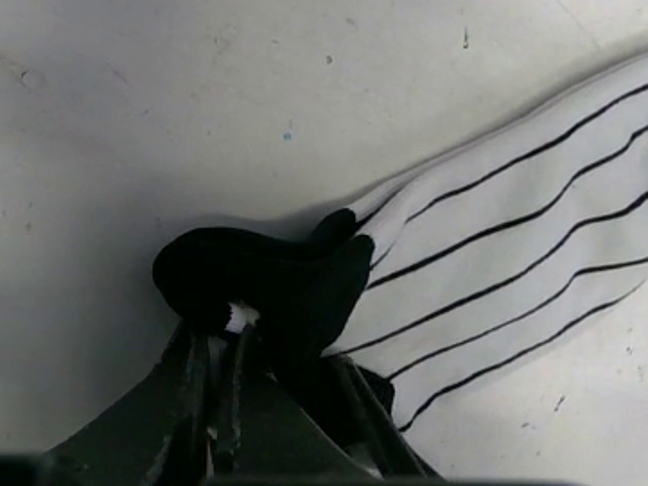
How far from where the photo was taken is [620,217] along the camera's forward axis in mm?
214

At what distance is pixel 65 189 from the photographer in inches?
4.87

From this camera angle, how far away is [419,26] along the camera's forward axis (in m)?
0.151

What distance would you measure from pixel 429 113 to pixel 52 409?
105 mm

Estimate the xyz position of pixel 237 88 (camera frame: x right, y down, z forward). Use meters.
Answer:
(-0.017, -0.030, 0.134)

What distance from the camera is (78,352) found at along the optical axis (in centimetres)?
14.0

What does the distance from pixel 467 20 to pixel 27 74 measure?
9.4 cm

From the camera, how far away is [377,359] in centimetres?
18.7

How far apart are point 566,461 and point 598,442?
1.7 cm

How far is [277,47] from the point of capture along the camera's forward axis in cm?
13.5

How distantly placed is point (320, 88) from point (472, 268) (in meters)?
0.072

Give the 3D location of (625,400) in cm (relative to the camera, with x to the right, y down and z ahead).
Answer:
(11.5, 6.1, 27.9)

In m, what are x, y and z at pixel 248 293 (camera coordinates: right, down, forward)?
(-0.016, 0.010, 0.144)

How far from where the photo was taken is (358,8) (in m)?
0.141

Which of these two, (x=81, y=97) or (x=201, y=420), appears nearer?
(x=201, y=420)

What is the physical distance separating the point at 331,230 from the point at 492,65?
0.054m

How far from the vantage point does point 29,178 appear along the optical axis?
0.119 m

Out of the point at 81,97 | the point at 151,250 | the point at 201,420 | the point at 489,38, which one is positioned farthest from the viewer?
the point at 489,38

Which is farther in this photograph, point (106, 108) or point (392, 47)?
point (392, 47)

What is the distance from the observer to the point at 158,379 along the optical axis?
0.105 m

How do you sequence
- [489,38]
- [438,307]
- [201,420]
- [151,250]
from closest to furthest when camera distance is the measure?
[201,420], [151,250], [489,38], [438,307]

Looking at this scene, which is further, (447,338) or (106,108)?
(447,338)

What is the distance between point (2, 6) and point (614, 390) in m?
0.246
